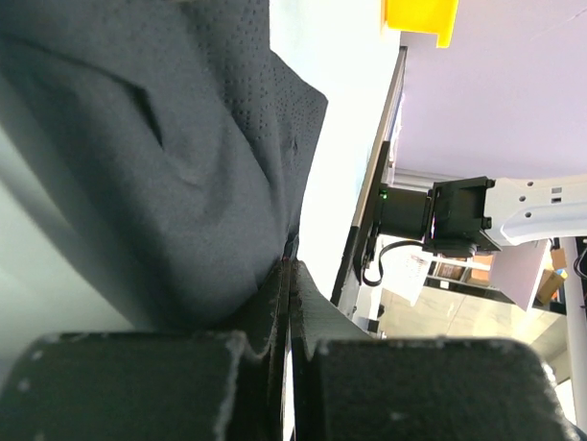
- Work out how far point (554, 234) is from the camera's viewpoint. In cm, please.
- Approximately 37.2 cm.
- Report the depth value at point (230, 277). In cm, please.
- 10.9 cm or so.
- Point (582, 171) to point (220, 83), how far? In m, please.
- Roughly 0.858 m in a straight line.
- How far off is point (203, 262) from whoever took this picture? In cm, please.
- The camera is 9.6 cm from point (203, 262).
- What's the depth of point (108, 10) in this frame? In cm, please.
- It's about 6.0 cm away.
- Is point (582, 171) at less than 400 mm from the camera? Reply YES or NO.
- NO.
